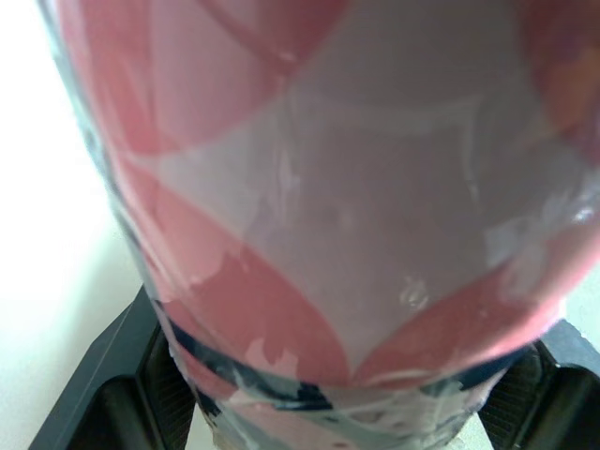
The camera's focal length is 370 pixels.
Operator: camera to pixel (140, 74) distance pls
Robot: 4.9 cm
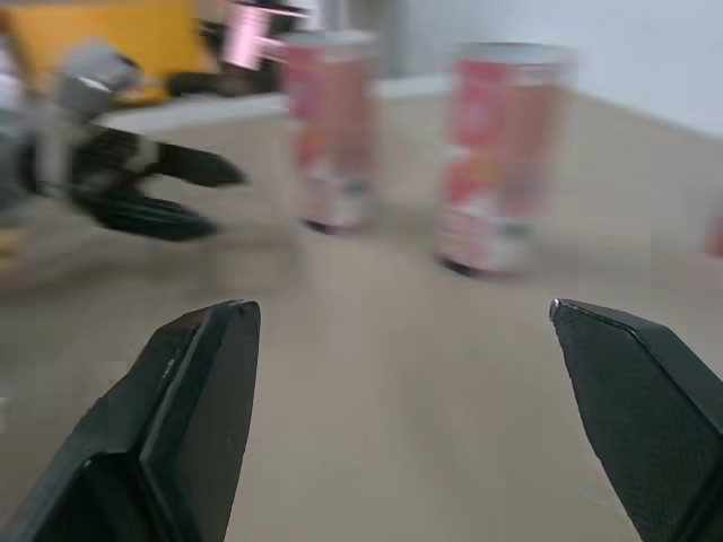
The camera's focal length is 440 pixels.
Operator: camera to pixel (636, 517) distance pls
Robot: 7.1 cm
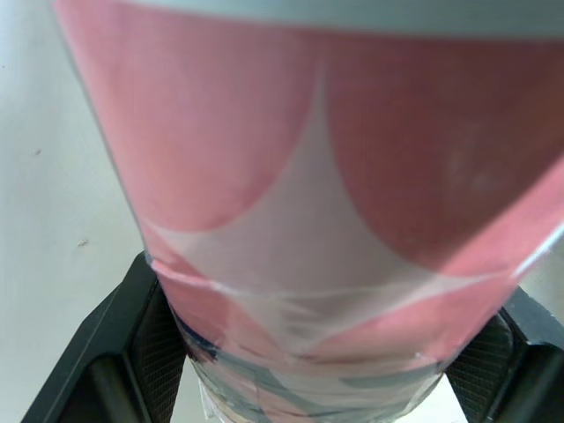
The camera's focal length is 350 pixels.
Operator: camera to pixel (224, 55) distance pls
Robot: 4.8 cm
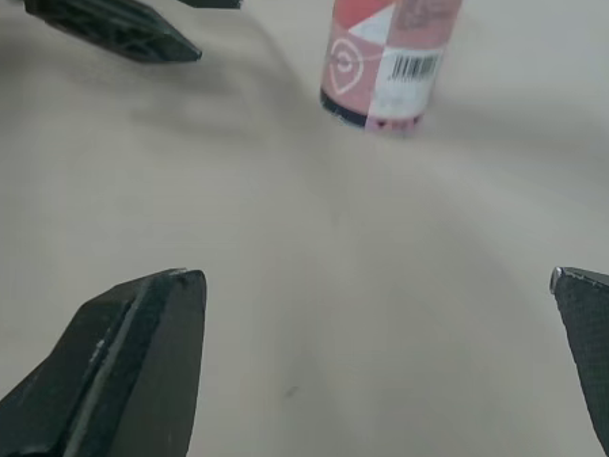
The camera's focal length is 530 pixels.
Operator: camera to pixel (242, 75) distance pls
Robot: 34.8 cm
